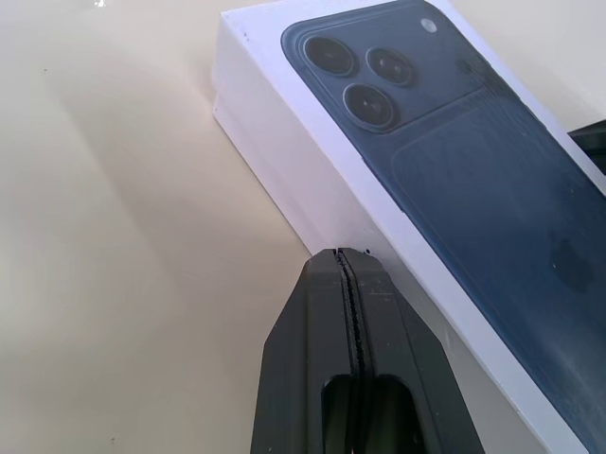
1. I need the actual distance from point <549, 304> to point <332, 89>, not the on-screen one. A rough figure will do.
79 millimeters.
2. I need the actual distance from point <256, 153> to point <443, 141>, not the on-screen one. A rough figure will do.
55 millimeters.
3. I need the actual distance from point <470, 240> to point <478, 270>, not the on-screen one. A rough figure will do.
8 millimeters.
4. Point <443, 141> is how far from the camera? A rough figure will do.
106 millimeters.
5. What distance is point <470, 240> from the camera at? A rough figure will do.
94 millimeters.
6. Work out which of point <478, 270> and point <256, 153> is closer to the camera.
Point <478, 270>.
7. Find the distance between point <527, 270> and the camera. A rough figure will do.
97 millimeters.
